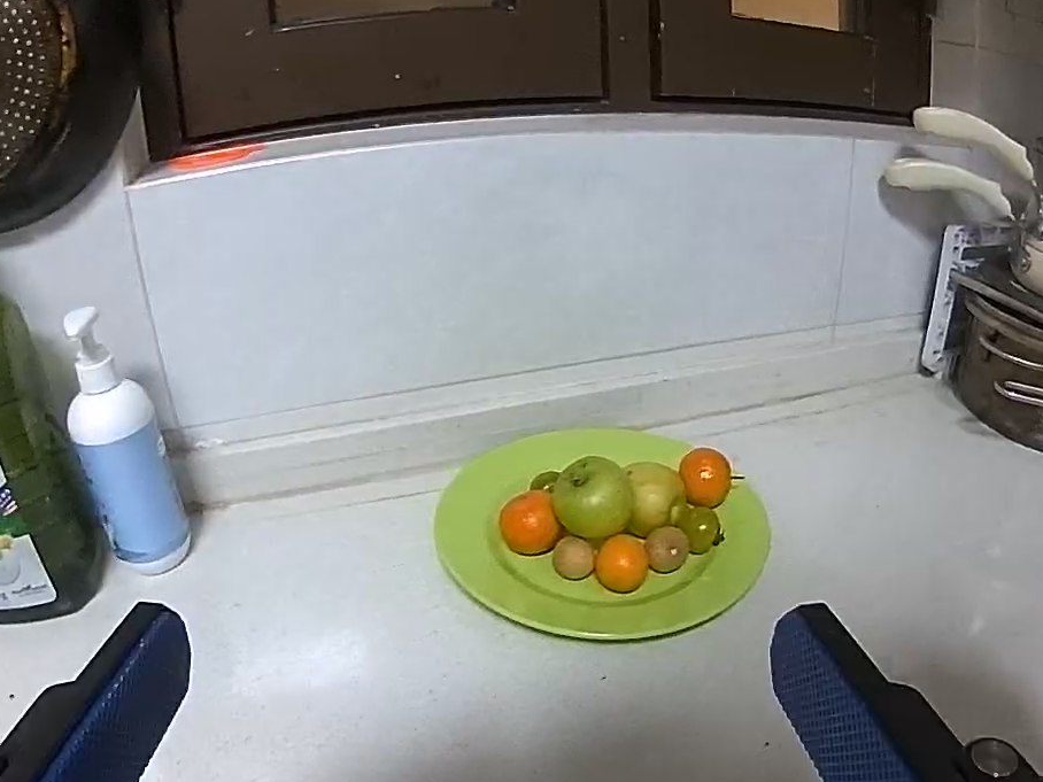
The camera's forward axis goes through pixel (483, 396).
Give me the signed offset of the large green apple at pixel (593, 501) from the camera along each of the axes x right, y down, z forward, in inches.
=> (2.6, 2.2, 16.3)
